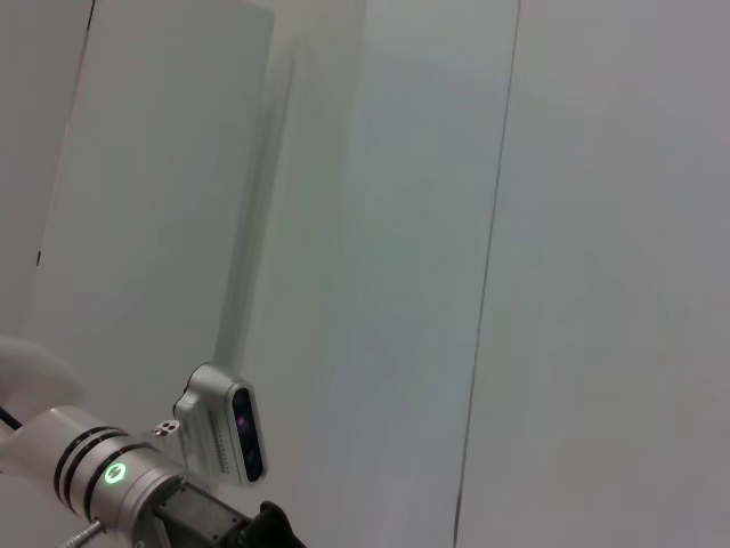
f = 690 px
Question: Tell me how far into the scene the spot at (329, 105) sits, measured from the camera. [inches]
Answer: About 47.4 in.

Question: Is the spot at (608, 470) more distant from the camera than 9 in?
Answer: Yes.

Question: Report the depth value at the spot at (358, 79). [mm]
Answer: About 1115 mm.

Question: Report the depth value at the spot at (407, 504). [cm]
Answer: About 81.2 cm.

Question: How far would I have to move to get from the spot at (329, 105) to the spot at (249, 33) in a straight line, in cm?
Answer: About 35.9 cm.

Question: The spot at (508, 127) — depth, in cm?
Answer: About 77.1 cm.

